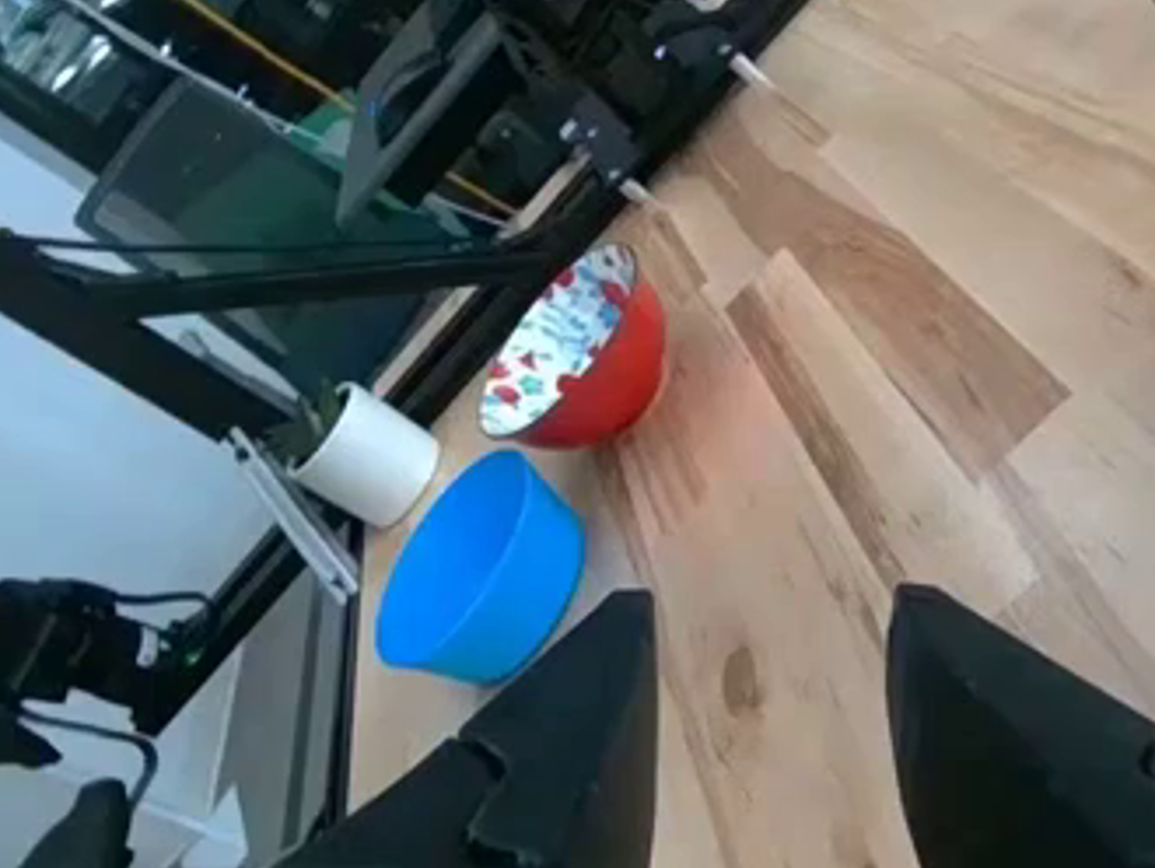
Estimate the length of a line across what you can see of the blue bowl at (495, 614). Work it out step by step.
Actual span ≈ 10.3 cm
Opposite edges: (437, 671), (536, 474)
Span in the image = sqrt((536 - 437)^2 + (671 - 474)^2) = 220 px
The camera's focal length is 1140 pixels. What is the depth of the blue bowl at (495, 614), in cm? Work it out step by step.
Depth = focal length * actual span / span in the image = 1140 * 10.3 / 220 = 53.4 cm
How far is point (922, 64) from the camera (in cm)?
57.3
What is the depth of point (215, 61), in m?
3.396
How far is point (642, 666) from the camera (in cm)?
8.8
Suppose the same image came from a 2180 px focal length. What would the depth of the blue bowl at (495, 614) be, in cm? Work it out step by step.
Depth = focal length * actual span / span in the image = 2180 * 10.3 / 220 = 102.1 cm
